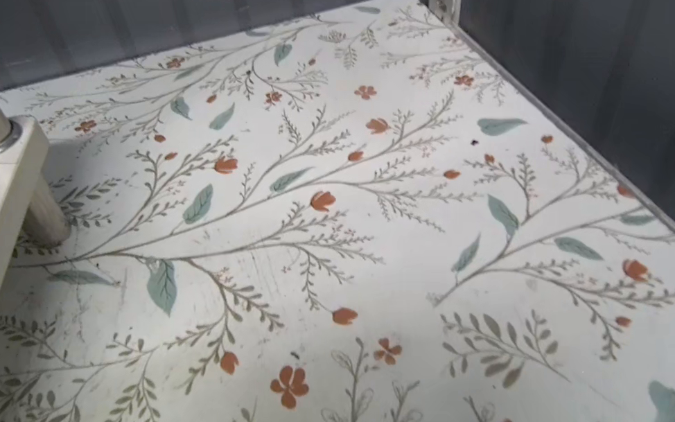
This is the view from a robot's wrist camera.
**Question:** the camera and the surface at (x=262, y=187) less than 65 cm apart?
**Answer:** Yes.

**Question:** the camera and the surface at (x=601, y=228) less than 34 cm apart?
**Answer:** Yes.

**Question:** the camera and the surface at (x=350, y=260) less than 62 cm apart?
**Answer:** Yes.

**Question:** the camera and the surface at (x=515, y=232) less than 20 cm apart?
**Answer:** No.

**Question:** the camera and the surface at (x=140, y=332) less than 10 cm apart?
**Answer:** No.

